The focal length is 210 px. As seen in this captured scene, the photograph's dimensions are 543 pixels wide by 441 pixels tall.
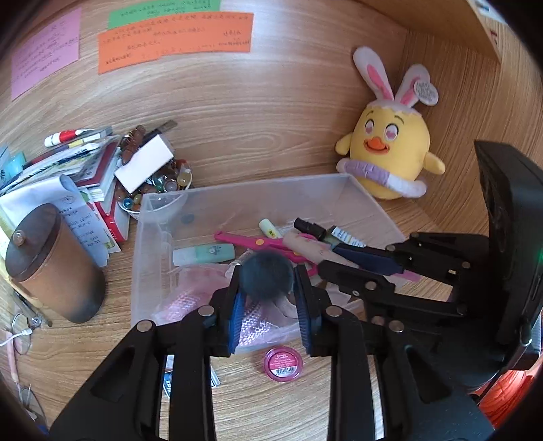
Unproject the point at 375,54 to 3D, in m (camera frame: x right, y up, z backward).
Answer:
(0.177, 0.281, -0.237)

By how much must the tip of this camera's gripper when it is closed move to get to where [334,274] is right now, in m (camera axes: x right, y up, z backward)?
(0.044, -0.004, -0.008)

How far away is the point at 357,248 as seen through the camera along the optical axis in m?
0.15

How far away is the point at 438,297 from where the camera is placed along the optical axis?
21.5cm

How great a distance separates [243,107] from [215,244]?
20.1 cm

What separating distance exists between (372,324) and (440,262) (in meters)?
0.09

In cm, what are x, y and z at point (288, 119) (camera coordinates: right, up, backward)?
(2.9, 16.7, -31.8)

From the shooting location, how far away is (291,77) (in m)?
0.27

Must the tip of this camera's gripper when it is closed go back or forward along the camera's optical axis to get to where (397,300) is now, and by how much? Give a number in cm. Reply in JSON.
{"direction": "back", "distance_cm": 3.4}

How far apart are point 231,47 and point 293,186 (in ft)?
0.69

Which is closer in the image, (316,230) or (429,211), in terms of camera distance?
(316,230)

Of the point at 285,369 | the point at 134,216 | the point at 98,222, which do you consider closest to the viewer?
the point at 285,369

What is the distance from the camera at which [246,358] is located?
0.533ft

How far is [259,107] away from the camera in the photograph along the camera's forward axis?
0.934 ft

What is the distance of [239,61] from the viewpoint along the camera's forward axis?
22.2cm

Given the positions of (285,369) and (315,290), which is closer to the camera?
(315,290)

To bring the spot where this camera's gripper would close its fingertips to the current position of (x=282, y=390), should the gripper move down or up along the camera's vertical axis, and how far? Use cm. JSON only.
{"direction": "down", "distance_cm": 12.1}

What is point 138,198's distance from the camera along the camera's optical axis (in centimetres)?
21.6

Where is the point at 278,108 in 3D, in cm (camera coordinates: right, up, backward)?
(1.2, 17.7, -29.9)

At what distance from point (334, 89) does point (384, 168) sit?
16.4 cm

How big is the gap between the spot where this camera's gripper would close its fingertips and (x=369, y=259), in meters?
0.07

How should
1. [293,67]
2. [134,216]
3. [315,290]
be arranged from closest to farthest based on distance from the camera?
[315,290]
[134,216]
[293,67]

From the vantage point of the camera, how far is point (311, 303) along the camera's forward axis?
3.30 inches

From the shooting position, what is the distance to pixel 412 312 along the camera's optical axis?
85mm

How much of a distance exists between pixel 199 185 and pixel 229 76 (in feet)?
0.60

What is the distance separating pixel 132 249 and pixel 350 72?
44.6 centimetres

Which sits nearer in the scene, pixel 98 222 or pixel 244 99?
pixel 98 222
